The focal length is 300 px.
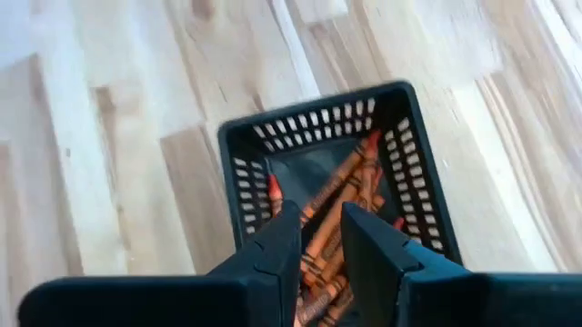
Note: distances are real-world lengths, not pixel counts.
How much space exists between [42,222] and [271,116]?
8.61 inches

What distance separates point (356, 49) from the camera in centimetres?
22.4

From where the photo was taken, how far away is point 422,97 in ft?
0.697

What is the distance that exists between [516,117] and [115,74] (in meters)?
0.312

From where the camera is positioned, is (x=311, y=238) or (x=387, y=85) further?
(x=311, y=238)

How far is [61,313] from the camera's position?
0.116 feet

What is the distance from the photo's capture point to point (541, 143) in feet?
0.648

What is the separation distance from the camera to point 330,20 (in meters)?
0.230

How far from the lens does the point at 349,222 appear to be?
9.1 centimetres

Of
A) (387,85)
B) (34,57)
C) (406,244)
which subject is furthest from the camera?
(34,57)

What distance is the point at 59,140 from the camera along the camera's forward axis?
24.7cm

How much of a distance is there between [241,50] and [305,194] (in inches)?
4.97

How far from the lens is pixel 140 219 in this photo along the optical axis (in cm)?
22.8

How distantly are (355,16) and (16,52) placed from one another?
0.301m

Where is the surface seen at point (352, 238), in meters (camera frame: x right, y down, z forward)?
(0.017, 0.022, 0.088)

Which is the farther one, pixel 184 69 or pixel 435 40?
pixel 184 69

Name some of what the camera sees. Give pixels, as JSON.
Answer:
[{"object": "black mesh basket", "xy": [414, 173]}]

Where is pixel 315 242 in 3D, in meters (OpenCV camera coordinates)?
(0.012, 0.053, 0.198)
